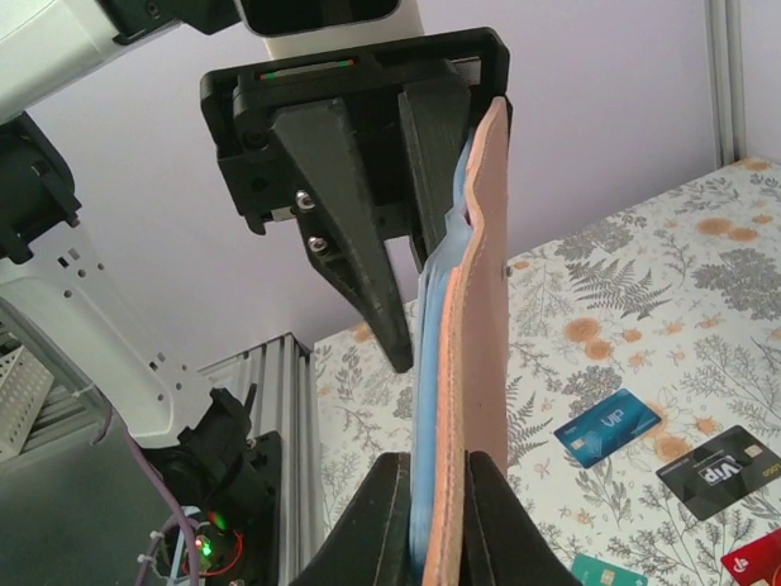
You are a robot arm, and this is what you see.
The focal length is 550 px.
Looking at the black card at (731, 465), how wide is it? 5.0 cm
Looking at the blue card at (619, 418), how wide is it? 4.7 cm
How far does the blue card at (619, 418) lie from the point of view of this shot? 50.8 cm
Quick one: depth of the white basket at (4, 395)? 83.8 cm
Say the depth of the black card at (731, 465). 43.5 cm
